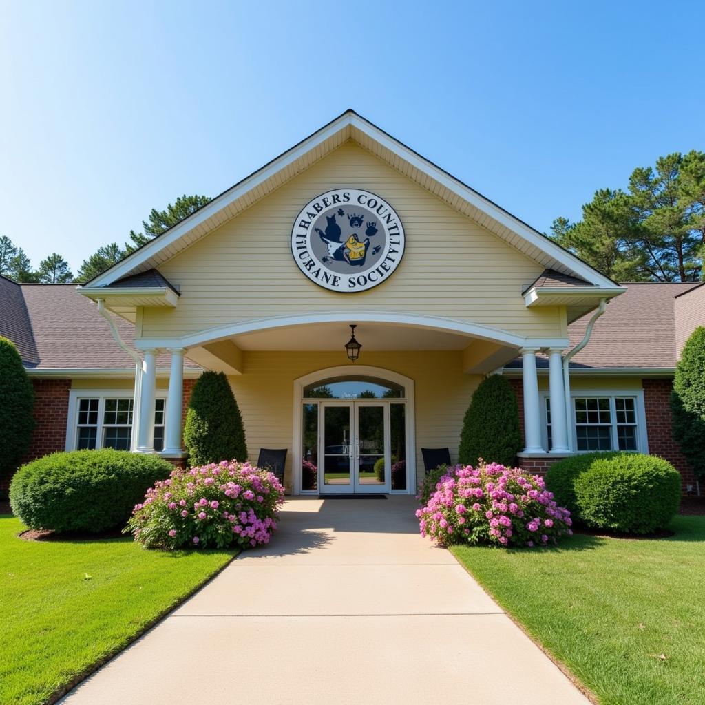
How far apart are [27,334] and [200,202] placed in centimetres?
2273

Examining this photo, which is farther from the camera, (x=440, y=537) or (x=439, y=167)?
(x=439, y=167)

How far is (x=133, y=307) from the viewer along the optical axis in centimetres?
931

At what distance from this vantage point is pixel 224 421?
9305 millimetres

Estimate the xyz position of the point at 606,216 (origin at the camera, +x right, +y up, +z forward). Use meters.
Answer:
(14.51, 7.76, 31.11)

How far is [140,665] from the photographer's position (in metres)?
3.59

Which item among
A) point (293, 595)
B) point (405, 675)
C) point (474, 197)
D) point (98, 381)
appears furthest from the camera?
point (98, 381)

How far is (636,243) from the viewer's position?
3156cm

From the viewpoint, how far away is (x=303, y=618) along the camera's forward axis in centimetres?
452

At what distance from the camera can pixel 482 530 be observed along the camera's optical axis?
7020 mm

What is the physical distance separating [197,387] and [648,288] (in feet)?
47.0

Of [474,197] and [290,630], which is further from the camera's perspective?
[474,197]

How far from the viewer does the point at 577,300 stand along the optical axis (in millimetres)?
9055

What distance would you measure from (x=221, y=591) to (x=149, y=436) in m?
4.46

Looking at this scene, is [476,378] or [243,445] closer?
[243,445]

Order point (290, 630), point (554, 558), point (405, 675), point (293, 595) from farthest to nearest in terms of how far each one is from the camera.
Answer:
point (554, 558), point (293, 595), point (290, 630), point (405, 675)

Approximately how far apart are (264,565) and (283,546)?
1.01 meters

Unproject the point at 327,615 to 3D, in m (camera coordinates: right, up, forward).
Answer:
(-0.21, -2.22, 4.59)

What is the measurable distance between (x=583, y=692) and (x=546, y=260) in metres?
7.28

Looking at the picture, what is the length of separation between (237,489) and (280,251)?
414 centimetres

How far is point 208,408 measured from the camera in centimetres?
925

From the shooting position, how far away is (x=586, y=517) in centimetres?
773

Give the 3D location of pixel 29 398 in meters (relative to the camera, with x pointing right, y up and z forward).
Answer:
(-7.18, -1.03, 12.14)
